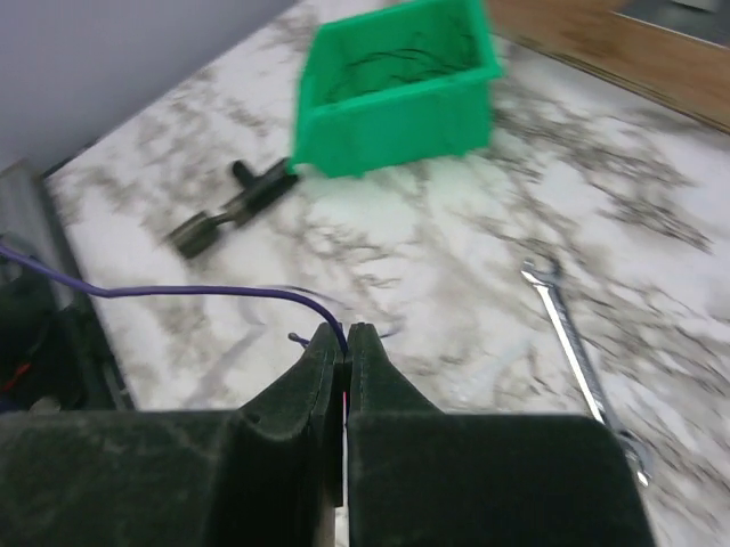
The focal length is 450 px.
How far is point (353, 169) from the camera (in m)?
0.391
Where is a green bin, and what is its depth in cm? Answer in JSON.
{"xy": [383, 54], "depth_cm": 40.7}
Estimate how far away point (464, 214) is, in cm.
35.2
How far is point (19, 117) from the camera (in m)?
0.536
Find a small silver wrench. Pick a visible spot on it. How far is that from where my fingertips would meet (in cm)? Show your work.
Where the fingertips would meet: at (349, 335), depth ≈ 14.9 cm
Small silver wrench: at (545, 282), depth ≈ 30.5 cm
Forward = object depth − fingertip depth = 30.5 − 14.9 = 15.6 cm
Right of the fingertips ≈ 12.8 cm
Down from the fingertips ≈ -1.5 cm
Total distance = √(forward² + right² + down²) = √(15.6² + 12.8² + (-1.5)²) = 20.2 cm
